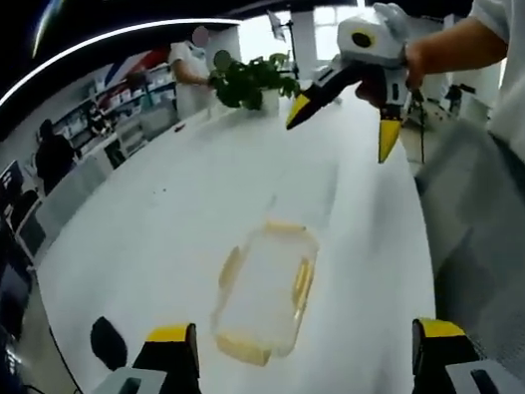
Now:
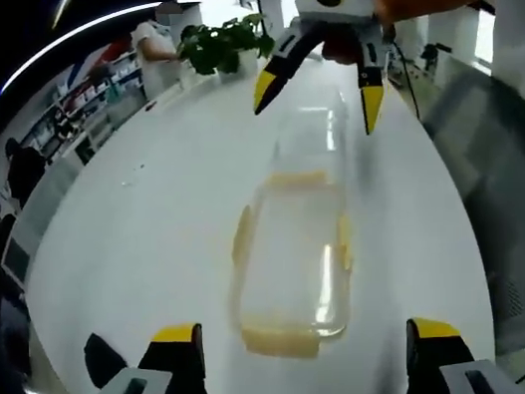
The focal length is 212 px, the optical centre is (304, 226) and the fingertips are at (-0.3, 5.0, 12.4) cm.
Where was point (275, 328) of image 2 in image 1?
[244, 342]
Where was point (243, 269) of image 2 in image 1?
[226, 295]
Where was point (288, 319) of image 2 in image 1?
[254, 337]
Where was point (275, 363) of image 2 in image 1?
[243, 368]
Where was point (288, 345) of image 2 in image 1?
[251, 356]
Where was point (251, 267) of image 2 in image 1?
[233, 295]
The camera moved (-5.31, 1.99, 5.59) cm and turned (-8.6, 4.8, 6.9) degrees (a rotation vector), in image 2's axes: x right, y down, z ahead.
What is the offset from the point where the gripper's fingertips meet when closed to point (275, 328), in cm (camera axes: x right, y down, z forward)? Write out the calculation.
In image 1: (244, 342)
Lens distortion: too large to triangulate
Depth by eye ≈ 16.8 cm
Right of the camera ≈ -2.6 cm
Down from the camera ≈ 8.9 cm
From the fingertips = (right, down, depth) - fingertips = (-2.6, 8.9, 16.8) - (-0.3, 5.0, 12.4) = (-2.3, 3.9, 4.4) cm
Would closing now pinch that exact spot? no
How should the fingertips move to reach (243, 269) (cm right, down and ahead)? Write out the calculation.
In image 1: (226, 295)
Lens distortion: too large to triangulate
Depth by eye ≈ 20.3 cm
Right of the camera ≈ -6.1 cm
Down from the camera ≈ 4.3 cm
From the fingertips = (right, down, depth) - fingertips = (-6.1, 4.3, 20.3) - (-0.3, 5.0, 12.4) = (-5.8, -0.7, 7.9) cm
Would closing now pinch that exact spot? no
